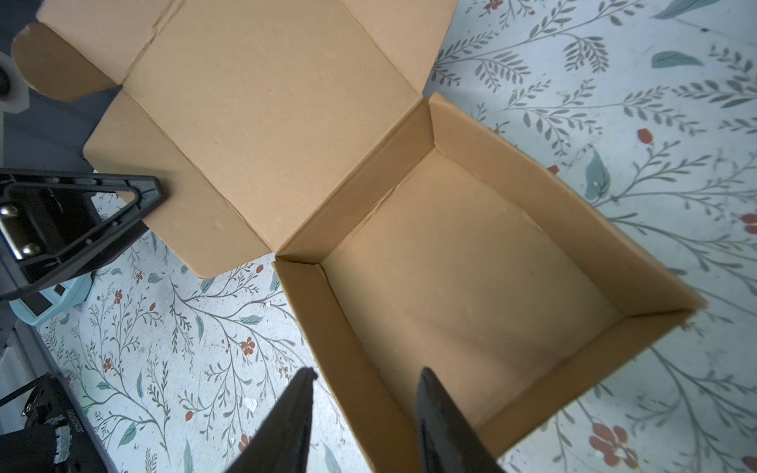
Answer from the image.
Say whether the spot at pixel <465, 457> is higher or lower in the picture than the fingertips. The spot at pixel <465, 457> is lower in the picture.
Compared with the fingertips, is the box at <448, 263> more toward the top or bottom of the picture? The box at <448, 263> is closer to the top edge than the fingertips.
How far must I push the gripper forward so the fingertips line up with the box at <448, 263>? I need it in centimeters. 9.4 cm or so.
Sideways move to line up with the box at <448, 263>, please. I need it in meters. 0.061 m right, approximately.
